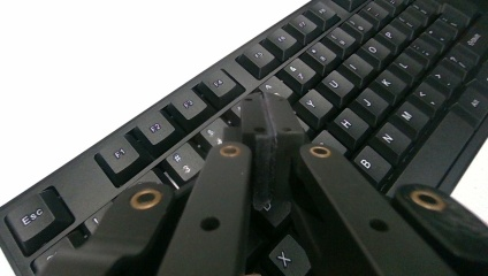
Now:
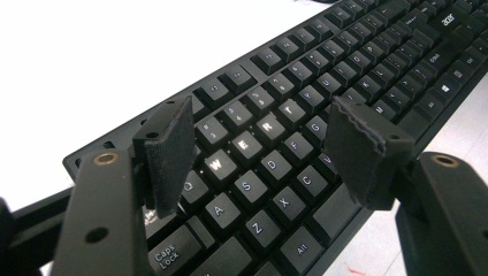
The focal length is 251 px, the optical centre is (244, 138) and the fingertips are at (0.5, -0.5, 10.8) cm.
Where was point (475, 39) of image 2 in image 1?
out of view
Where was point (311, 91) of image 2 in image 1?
[315, 97]
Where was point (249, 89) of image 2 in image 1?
[234, 100]
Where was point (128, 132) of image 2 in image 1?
[78, 172]
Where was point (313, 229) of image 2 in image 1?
out of view
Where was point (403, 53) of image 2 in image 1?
[432, 37]
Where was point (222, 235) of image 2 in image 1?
out of view
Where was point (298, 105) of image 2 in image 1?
[299, 117]
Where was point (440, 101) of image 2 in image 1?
[485, 97]
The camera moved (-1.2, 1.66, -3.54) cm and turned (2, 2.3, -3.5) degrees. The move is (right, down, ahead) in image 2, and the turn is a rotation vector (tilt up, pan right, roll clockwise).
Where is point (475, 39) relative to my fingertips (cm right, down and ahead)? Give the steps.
Match in image 1: out of view, so can't triangulate
Depth: about 22.2 cm
Right of the camera: about 20.7 cm
Down from the camera: about -8.8 cm
From the fingertips = (right, down, depth) - fingertips = (20.7, -8.8, 22.2) - (0.5, -0.5, 10.8) = (20.2, -8.3, 11.4) cm
Between the fingers? no
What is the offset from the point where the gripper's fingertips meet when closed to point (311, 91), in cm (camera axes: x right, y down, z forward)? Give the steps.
Match in image 1: (315, 97)
Lens distortion: small
Without the rotation = (315, 97) rotated by (-2, -2.3, 3.5) degrees = (306, 110)
Shift in y = 110 - 91 = 19 px
Pixels from centre = 110 - 138 = -28 px
Depth = (focal length * move down - pixels from centre * move ahead) / shift = (251 * 1.66 - (-28) * (-3.54)) / 19 = (416.66 - 99.12) / 19 = 317.54 / 19 = 16.7 cm
Right of the camera = (x - centre x) * depth / focal length = (311 - 244) * 16.7 / 251 = 4.5 cm
Down from the camera = (y - centre y) * depth / focal length = (91 - 138) * 16.7 / 251 = -3.1 cm
From the fingertips = (right, down, depth) - fingertips = (4.5, -3.1, 16.7) - (0.5, -0.5, 10.8) = (4.0, -2.6, 5.9) cm
Between the fingers? no
